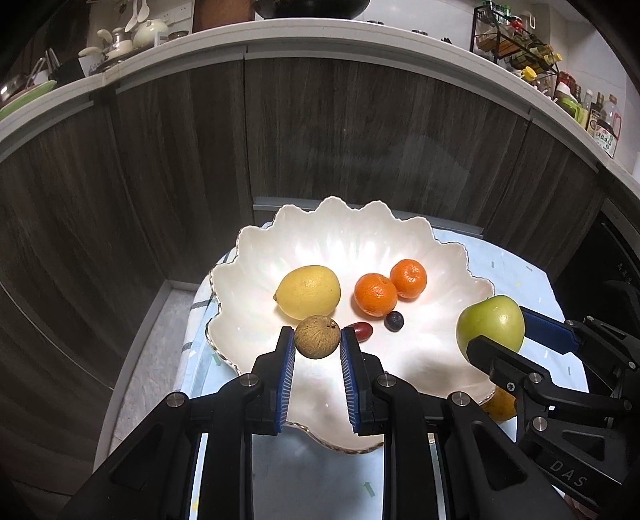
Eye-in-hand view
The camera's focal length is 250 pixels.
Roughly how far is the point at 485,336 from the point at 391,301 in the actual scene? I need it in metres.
0.134m
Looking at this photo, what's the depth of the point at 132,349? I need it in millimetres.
588mm
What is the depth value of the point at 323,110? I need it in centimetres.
37.7cm
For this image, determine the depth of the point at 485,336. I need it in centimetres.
10.8cm
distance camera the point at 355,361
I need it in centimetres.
9.1cm
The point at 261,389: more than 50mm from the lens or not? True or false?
true
